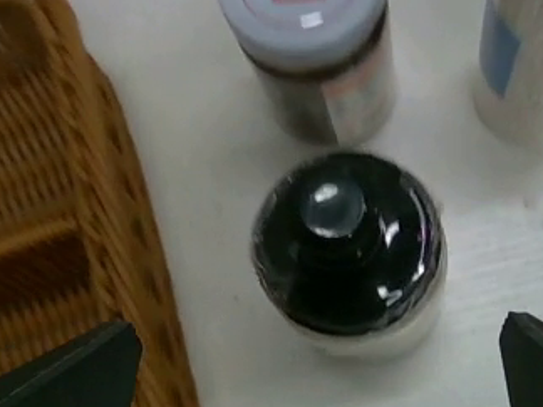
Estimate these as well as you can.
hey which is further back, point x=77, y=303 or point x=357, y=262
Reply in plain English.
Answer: That's point x=77, y=303.
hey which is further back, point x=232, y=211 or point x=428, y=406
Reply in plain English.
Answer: That's point x=232, y=211.
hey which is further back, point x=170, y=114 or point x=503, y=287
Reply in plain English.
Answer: That's point x=170, y=114.
